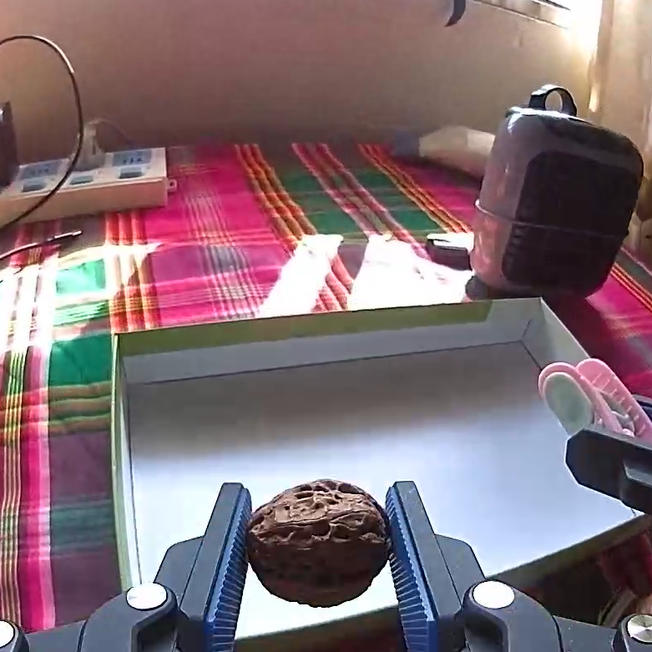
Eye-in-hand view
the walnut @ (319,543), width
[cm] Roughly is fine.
My estimate is 3 cm.
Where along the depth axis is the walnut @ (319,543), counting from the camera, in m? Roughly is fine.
It's about 0.10 m away.
